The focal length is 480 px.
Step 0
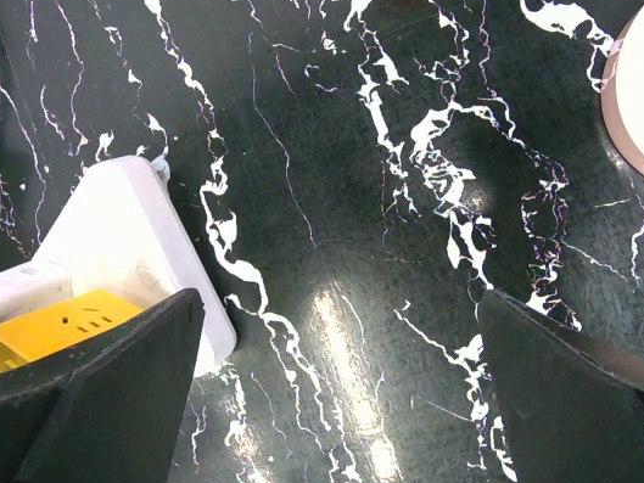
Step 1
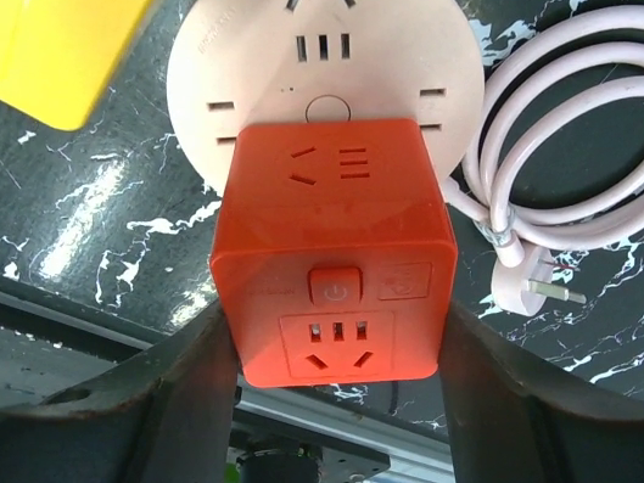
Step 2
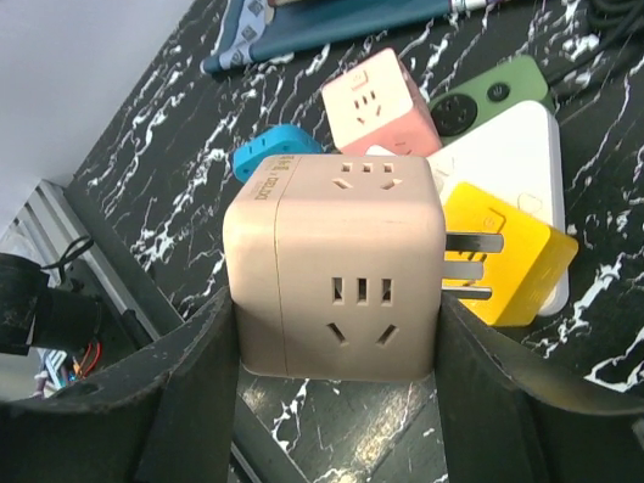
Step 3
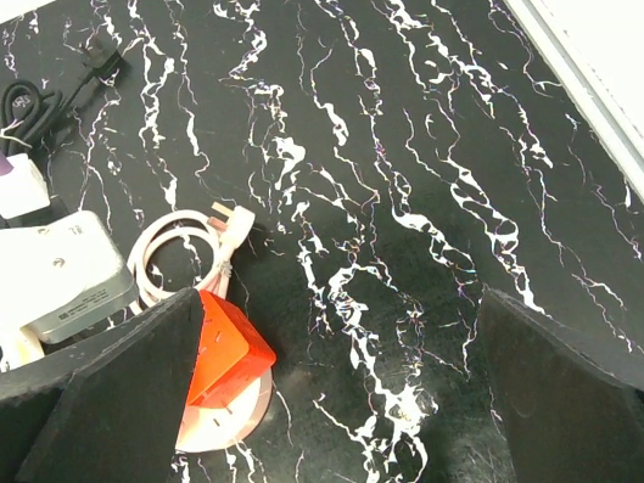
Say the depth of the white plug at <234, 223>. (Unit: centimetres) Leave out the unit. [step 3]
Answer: 42.2
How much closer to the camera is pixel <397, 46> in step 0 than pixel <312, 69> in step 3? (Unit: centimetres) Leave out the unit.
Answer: 24.2
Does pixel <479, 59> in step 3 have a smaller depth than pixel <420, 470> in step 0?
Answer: No.
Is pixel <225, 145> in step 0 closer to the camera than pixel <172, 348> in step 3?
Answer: No.
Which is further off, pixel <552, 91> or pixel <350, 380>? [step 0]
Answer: pixel <350, 380>
